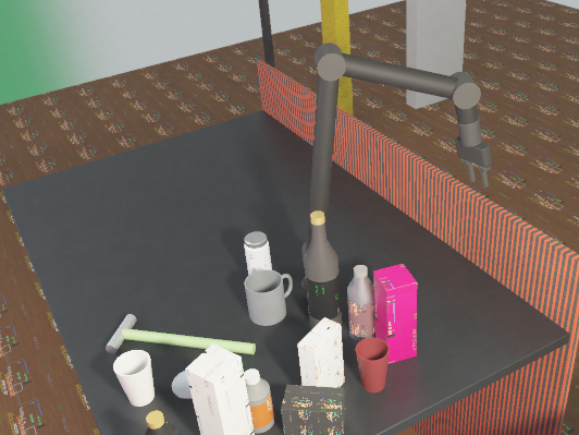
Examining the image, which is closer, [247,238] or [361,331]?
[361,331]

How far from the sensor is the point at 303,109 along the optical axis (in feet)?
7.800

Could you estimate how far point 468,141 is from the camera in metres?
1.505

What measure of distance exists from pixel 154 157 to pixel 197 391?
1.320m

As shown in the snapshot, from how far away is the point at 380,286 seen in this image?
1.431 meters

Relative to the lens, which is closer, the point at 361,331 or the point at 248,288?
the point at 361,331

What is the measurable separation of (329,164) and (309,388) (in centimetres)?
48.1

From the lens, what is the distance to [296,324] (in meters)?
1.642

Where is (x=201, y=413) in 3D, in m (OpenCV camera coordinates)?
(-0.163, 0.365, 1.297)

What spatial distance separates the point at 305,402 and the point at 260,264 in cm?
47.0

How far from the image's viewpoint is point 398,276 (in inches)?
56.29

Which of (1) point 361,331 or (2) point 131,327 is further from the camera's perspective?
(2) point 131,327

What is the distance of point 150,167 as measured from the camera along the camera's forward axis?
2.378 m

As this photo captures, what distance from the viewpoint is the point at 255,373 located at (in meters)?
1.338

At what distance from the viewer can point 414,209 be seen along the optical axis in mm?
1950

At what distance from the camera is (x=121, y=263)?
1917 mm

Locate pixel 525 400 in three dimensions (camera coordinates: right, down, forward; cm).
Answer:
(60.2, 46.7, 176.9)

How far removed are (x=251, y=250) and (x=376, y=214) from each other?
465 millimetres

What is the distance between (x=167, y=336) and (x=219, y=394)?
1.337 feet

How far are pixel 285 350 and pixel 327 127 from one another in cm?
50.6

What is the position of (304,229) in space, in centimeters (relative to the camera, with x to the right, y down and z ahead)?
(4.2, 3.4, 197.6)
